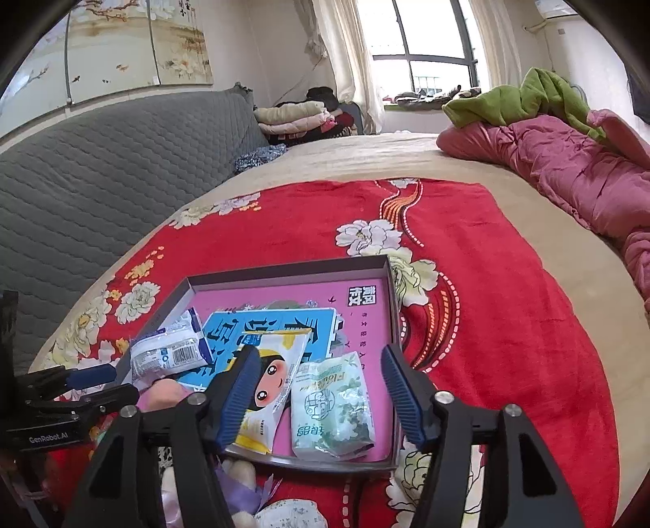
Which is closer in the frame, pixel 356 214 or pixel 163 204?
pixel 356 214

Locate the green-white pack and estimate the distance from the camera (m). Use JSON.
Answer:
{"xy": [333, 410], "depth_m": 0.151}

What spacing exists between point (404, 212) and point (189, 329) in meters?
0.38

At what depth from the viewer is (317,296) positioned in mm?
296

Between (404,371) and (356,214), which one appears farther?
(356,214)

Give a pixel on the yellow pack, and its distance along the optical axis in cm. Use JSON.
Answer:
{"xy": [272, 378], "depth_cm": 18.7}

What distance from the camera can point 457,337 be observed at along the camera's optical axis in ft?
0.67

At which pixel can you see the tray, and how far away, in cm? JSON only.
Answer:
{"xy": [284, 270], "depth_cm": 32.0}

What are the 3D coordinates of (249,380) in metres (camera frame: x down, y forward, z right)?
(0.042, 0.100, -0.032)

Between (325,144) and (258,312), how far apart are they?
1.38 meters

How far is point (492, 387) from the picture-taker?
0.16 meters

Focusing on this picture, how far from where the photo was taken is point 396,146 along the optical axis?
100.3 cm

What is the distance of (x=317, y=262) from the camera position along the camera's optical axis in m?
0.31

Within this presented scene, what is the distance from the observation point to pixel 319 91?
202.8cm

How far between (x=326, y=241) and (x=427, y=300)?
0.19m

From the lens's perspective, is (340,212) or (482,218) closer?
(482,218)

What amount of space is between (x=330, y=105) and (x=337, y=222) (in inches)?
85.75

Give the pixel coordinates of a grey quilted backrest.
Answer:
[102,183]

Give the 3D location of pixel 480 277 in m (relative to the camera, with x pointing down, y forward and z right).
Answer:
(-0.008, 0.255, 0.189)

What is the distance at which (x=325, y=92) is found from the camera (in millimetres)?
2006

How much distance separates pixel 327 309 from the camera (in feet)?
0.90
